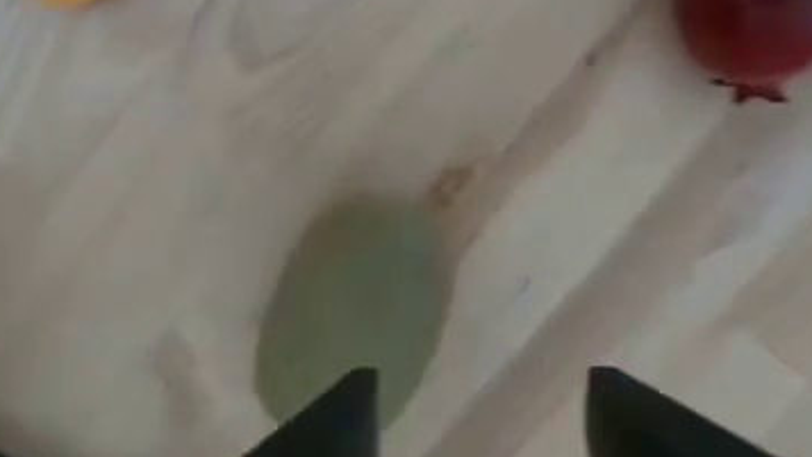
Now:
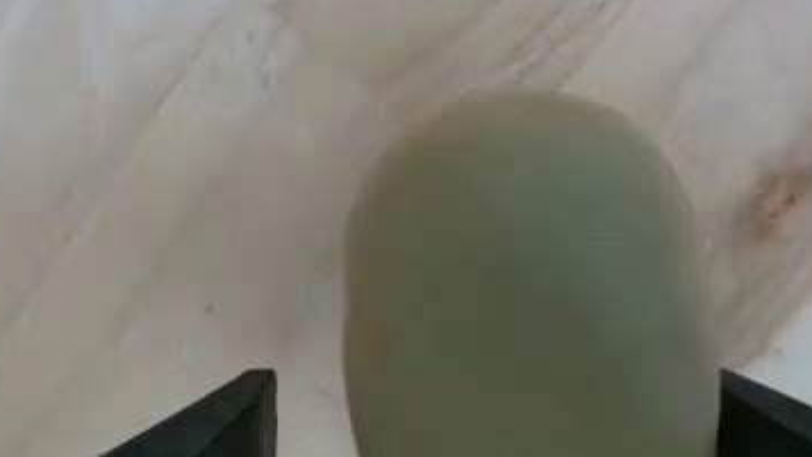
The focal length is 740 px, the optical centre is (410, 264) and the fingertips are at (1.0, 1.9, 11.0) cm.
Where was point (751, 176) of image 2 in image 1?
[435, 172]
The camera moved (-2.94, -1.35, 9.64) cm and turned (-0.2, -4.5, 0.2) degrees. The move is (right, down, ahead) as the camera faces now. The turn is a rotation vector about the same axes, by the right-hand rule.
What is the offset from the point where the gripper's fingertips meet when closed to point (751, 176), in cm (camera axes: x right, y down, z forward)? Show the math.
Same point in image 1: (435, 172)
Lens distortion: small
Corrected for the turn = (435, 172) rotated by (0.2, 4.5, -0.2) degrees = (493, 169)
Parallax in x = 493 - 751 = -258 px
Pixels from centre = 493 - 410 = 83 px
Depth = (focal length * move right - pixels from centre * move ahead) / parallax = (740 * (-2.94) - 83 * 9.64) / (-258) = (-2175.6 - 800.12) / (-258) = -2975.72 / (-258) = 11.5 cm
Right of the camera = (x - centre x) * depth / focal length = (751 - 410) * 11.5 / 740 = 5.3 cm
Down from the camera = (y - centre y) * depth / focal length = (176 - 264) * 11.5 / 740 = -1.4 cm
From the fingertips = (right, down, depth) - fingertips = (5.3, -1.4, 11.5) - (1.0, 1.9, 11.0) = (4.3, -3.3, 0.5) cm
Between the fingers? no
